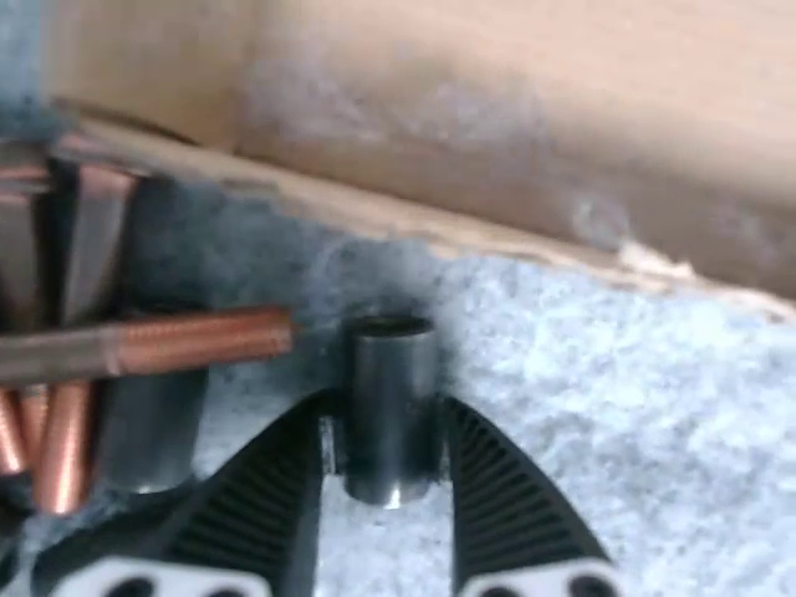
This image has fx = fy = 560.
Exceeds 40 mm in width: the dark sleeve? no
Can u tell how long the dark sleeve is Looks like 38 mm.
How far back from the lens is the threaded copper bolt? The camera is 99 mm from the threaded copper bolt.
